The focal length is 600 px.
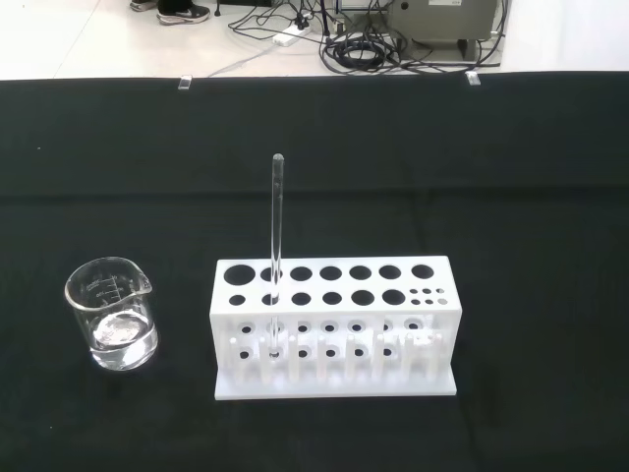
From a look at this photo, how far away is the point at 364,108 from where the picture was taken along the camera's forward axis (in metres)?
0.976

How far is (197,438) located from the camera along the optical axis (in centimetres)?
54.3

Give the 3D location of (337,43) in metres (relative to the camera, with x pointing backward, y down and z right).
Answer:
(-2.628, -0.842, 0.088)

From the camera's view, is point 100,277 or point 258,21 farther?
point 258,21

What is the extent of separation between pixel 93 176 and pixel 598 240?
66.5cm

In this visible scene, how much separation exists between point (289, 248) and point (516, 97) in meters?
0.516

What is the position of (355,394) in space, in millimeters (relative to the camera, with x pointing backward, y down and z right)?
(-575, 152, 36)

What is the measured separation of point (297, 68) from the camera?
2.562 m

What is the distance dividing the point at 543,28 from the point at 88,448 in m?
1.619

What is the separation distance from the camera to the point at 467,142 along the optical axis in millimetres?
904

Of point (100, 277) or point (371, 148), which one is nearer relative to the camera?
point (100, 277)

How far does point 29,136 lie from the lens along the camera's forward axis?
0.910 metres

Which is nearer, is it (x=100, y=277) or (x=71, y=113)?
(x=100, y=277)

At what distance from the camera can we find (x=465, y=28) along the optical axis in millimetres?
2550

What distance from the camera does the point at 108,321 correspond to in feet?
1.826

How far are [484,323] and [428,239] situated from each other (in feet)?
0.456

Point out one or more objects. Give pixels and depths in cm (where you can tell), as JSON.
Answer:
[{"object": "beaker", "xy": [110, 313]}, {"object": "rack", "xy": [333, 329], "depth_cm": 56.8}, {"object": "glass rod", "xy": [274, 259]}]

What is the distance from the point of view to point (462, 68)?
2.622 m
